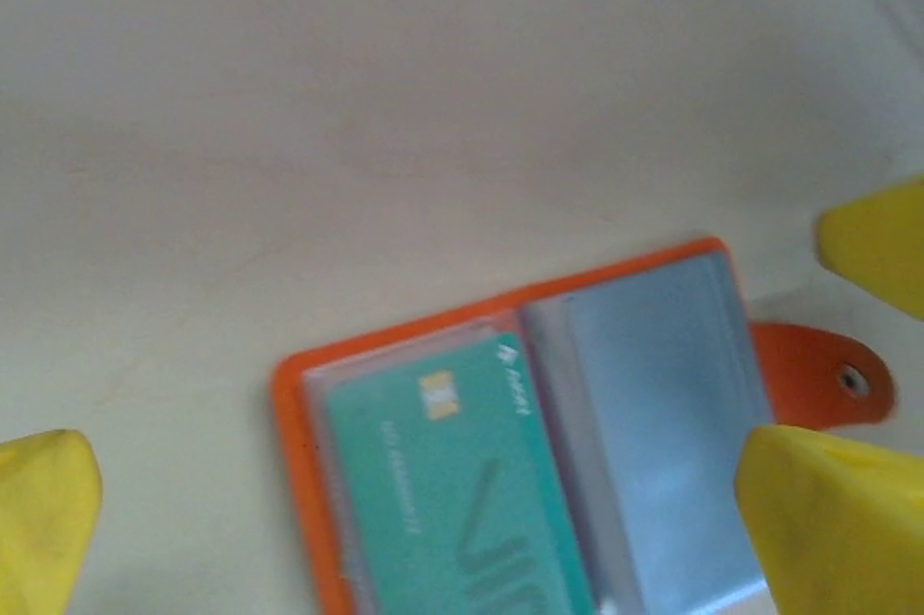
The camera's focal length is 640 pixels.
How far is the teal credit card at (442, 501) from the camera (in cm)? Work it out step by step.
True span ≈ 5.4 cm
Edges: (352, 526), (556, 470)
Apparent span = √((556 - 352)² + (526 - 470)²) = 212 px
Depth = focal length × true span / apparent span = 640 × 5.4 / 212 = 16.3 cm
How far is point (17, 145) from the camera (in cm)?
15.6
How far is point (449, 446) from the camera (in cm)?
15.8
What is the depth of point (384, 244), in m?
0.177
